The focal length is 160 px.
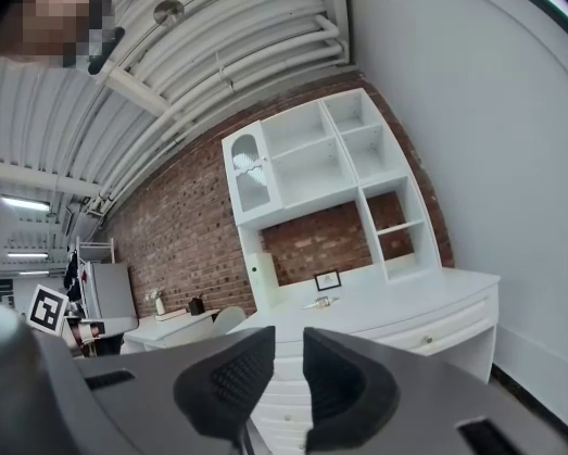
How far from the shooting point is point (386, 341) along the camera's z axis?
0.350m

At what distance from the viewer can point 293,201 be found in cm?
111.6

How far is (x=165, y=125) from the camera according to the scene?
1.472 metres

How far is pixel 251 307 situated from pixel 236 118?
183.0 centimetres

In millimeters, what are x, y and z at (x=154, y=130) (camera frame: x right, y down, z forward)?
(-1301, -1014, 1299)

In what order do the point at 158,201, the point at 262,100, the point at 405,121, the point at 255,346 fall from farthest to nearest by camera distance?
the point at 158,201
the point at 262,100
the point at 405,121
the point at 255,346

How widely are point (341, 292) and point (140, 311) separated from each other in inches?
99.87

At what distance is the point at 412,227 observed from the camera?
0.800 metres

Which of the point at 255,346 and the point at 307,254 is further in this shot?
the point at 307,254

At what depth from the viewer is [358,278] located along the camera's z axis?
0.918 meters

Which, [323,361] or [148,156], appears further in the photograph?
[148,156]

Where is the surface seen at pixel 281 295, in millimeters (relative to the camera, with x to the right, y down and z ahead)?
(-16, 462, 1036)

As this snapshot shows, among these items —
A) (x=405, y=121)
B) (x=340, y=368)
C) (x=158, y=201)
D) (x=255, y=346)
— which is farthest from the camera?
(x=158, y=201)

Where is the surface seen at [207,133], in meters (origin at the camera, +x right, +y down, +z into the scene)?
(-0.842, -1.070, 1.624)

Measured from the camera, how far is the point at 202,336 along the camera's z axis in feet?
3.051

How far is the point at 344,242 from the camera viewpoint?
1056 millimetres

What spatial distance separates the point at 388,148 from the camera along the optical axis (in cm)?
83.7

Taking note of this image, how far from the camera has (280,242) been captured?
1.187 metres

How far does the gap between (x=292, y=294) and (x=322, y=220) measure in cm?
54.7

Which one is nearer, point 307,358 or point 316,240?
point 307,358

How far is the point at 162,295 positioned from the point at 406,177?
2.410 meters

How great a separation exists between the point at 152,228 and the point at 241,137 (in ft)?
5.194

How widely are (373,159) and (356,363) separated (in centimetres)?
125.2
